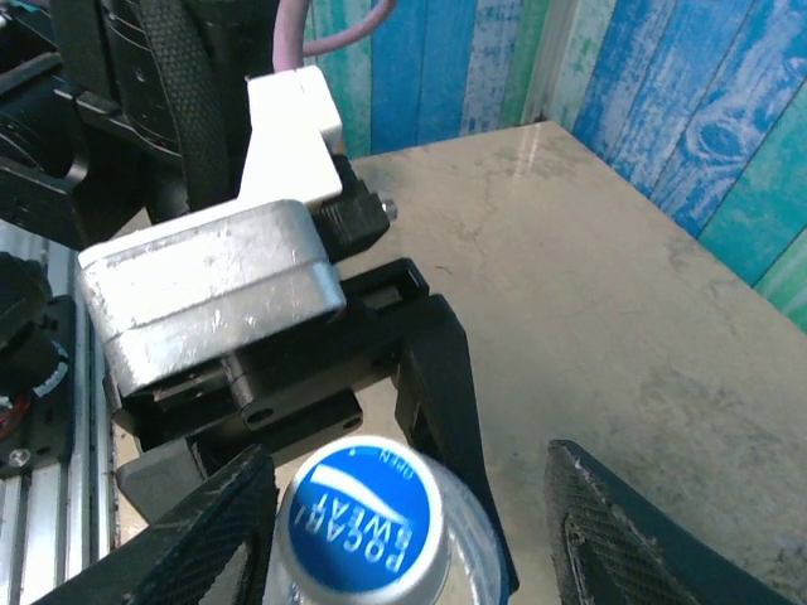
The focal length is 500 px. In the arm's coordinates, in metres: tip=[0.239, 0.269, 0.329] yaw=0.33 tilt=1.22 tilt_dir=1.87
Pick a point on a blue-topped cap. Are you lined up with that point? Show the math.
Blue-topped cap: pixel (363, 536)
Spot straight below the gripper: (411, 467)
Error right in the picture ≈ -0.008 m
Error up in the picture ≈ -0.014 m
Picture right, in the arm's axes = (cos(yaw), sin(yaw)) = (cos(0.33), sin(0.33)) = (0.946, 0.324)
Picture up, in the arm's axes = (-sin(yaw), cos(yaw)) = (-0.324, 0.946)
Move = error right × picture right + error up × picture up = -0.008 × (0.946, 0.324) + (-0.014) × (-0.324, 0.946) = (-0.003, -0.016) m
Goal = tip + move = (0.239, 0.269) + (-0.003, -0.016) = (0.236, 0.253) m
Length of the move = √((-0.003)² + (-0.016)²) = 0.016 m
Lined up (within 0.02 m)? 0.016 < 0.02, so yes
